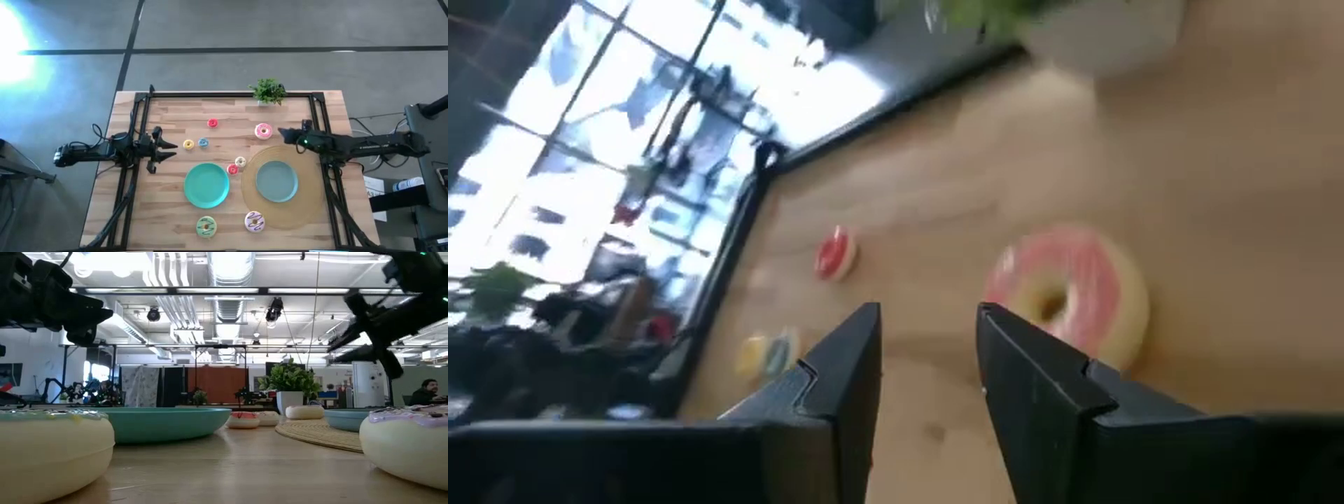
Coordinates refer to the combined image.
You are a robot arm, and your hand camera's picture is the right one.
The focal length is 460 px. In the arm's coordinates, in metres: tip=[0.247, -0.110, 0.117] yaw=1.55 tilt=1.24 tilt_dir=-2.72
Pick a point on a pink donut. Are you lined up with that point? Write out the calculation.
Pink donut: at (1072, 297)
Going straight down, the gripper lands at: (1189, 432)
Error right in the picture ≈ -0.028 m
Error up in the picture ≈ 0.072 m
Picture right, in the arm's axes = (cos(yaw), sin(yaw)) = (cos(1.55), sin(1.55)) = (0.021, 1.000)
Picture up, in the arm's axes = (-sin(yaw), cos(yaw)) = (-1.000, 0.021)
Move = error right × picture right + error up × picture up = -0.028 × (0.021, 1.000) + 0.072 × (-1.000, 0.021) = (-0.073, -0.026) m
Target = tip + move = (0.247, -0.110) + (-0.073, -0.026) = (0.174, -0.136) m
Length of the move = √((-0.073)² + (-0.026)²) = 0.077 m
Lined up (within 0.02 m)? 0.077 ≥ 0.02, so no
